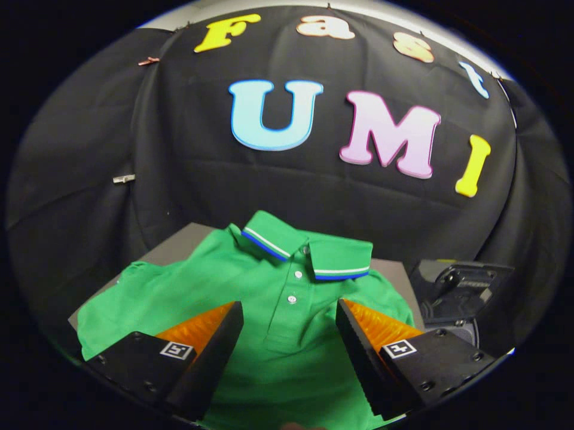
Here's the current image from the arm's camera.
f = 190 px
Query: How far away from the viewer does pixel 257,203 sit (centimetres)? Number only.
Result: 77
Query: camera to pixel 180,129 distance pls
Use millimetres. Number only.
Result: 665
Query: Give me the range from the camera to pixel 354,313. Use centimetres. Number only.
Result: 10
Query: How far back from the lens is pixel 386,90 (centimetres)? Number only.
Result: 47
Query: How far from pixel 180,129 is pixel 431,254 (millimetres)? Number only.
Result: 1316
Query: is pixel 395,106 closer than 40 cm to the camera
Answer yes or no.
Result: No.
